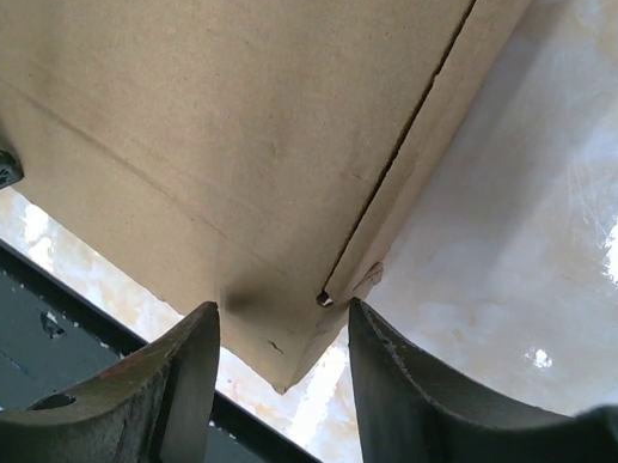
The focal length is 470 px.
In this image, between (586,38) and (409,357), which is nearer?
(409,357)

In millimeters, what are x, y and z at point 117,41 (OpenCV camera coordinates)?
(-55, -54, 133)

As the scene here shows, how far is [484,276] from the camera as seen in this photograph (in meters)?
0.159

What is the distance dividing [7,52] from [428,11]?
0.462 feet

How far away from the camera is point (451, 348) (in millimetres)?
171

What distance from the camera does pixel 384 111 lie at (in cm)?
10.5

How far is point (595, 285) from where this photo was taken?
0.145 metres

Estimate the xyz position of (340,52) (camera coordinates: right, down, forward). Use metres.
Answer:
(0.007, -0.040, 0.106)

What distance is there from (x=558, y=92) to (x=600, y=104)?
1.1 centimetres

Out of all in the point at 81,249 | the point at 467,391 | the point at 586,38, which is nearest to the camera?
the point at 467,391

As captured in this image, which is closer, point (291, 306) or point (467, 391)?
point (467, 391)

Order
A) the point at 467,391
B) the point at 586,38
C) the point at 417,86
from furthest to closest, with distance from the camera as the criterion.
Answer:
the point at 586,38 > the point at 417,86 > the point at 467,391

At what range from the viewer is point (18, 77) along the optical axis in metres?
0.157

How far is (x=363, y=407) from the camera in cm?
11.4

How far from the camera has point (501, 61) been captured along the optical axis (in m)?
0.139

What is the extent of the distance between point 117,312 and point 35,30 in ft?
0.492

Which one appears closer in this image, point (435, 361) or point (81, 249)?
point (435, 361)

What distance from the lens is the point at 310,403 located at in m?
0.208

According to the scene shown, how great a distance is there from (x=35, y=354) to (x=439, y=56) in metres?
0.302

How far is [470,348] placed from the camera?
16.8 cm

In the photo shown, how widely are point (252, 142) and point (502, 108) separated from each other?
0.252 ft

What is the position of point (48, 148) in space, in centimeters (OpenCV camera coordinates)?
(-9.2, -2.9, 16.3)

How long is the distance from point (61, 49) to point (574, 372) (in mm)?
195
